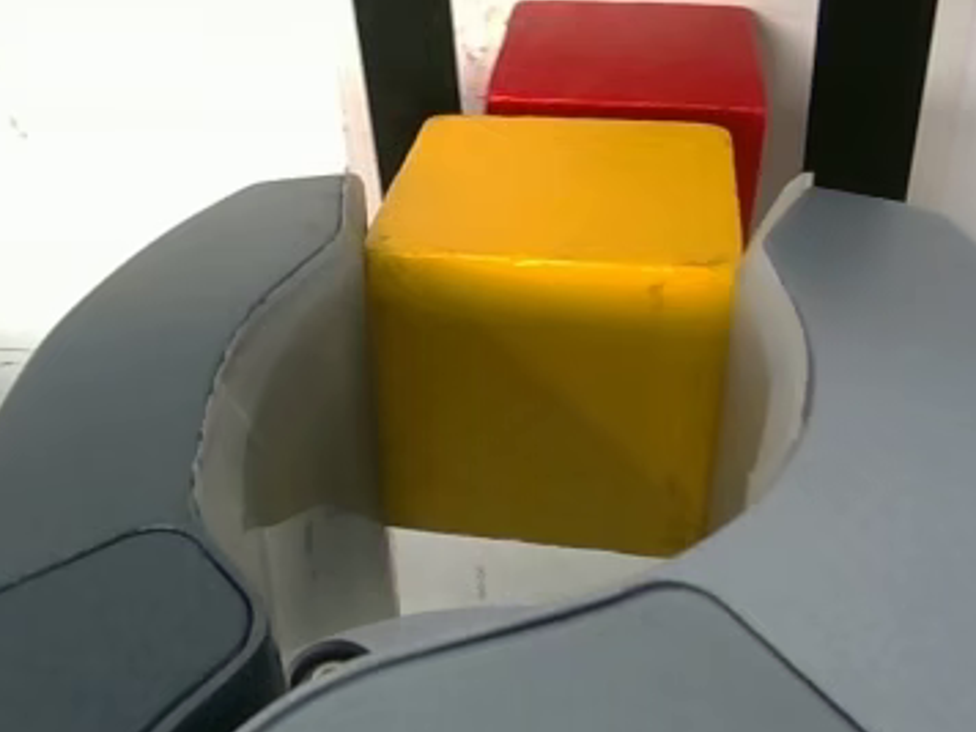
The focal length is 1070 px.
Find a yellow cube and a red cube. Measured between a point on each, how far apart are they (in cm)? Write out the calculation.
Yellow cube: at (552, 259), depth ~ 10.7 cm
Red cube: at (577, 58), depth ~ 16.4 cm
Difference in the image plane ~ 3.5 cm
Depth difference = 16.4 - 10.7 = 5.7 cm
Straight-line distance = sqrt(difference in the image plane**2 + depth difference**2) = sqrt(3.5**2 + 5.7**2) = 6.7 cm
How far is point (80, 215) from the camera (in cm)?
23.6
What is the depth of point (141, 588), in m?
0.071
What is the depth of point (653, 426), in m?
0.111
